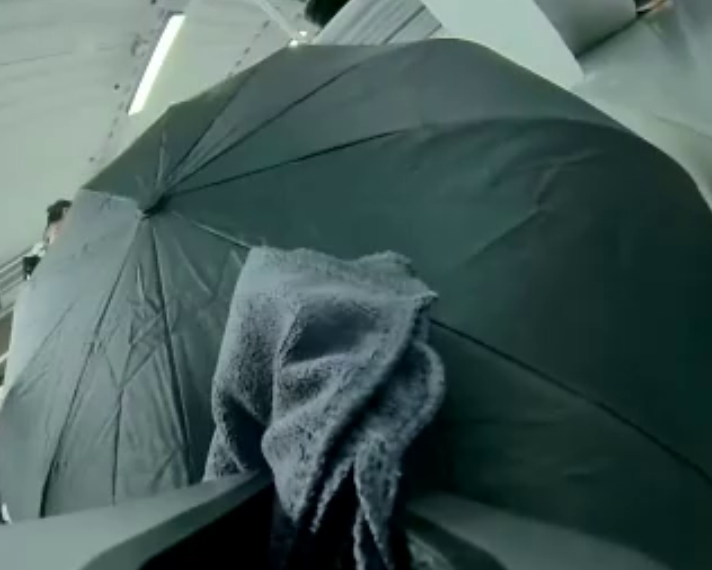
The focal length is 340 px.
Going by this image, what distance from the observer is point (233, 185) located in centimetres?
19.9

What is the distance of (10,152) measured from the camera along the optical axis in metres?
2.10

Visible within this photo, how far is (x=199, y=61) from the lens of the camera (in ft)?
11.81

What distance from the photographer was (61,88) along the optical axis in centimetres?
214.7

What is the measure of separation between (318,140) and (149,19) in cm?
366.6

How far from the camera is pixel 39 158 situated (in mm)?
2538

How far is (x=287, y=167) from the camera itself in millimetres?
195

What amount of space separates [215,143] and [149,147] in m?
0.10

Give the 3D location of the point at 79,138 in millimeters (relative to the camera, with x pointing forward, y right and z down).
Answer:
(2897, -2979, -1689)

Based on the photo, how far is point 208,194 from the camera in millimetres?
202

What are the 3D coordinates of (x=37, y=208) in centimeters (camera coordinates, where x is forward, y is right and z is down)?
(308.5, -385.4, -102.0)

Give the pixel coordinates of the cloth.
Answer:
(327, 395)

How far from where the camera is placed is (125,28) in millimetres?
2200
